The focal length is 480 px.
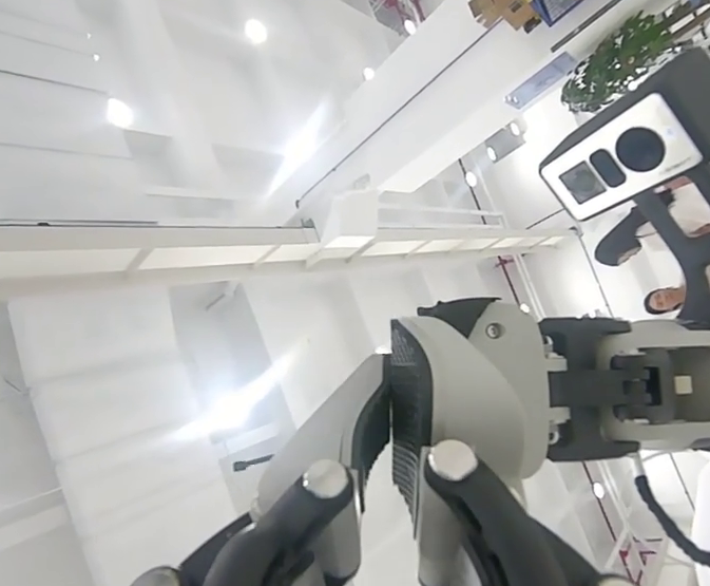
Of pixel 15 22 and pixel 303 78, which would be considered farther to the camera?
pixel 303 78

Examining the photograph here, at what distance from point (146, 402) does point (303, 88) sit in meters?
4.247

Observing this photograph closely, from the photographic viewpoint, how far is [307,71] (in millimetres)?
6411

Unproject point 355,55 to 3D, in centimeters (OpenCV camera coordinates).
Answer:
(3.7, -306.6, 663.1)

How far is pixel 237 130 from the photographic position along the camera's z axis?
225.17 inches

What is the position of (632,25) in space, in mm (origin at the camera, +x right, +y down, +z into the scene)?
(2653, -2486, 4610)

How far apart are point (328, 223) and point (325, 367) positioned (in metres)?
1.819

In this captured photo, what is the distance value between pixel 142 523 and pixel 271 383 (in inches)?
71.94

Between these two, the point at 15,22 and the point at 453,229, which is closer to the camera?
the point at 15,22

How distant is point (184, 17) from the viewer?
5.725 m

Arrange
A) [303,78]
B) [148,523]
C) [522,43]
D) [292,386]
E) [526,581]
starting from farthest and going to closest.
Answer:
1. [303,78]
2. [292,386]
3. [522,43]
4. [148,523]
5. [526,581]

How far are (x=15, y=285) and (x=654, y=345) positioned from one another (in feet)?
16.402

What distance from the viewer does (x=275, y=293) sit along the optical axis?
580.0 centimetres

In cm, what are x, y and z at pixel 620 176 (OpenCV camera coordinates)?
(11.2, -4.7, 19.5)

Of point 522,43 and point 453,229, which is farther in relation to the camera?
point 453,229

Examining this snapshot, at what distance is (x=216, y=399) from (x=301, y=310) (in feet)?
4.832

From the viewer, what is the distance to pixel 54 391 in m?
4.182

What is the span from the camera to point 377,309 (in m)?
6.479

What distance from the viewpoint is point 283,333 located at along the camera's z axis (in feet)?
18.668

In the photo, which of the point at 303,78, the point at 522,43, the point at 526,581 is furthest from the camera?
the point at 303,78

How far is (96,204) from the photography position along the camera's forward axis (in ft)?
14.259

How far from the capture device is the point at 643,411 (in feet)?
0.513

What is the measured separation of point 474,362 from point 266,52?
266.59 inches
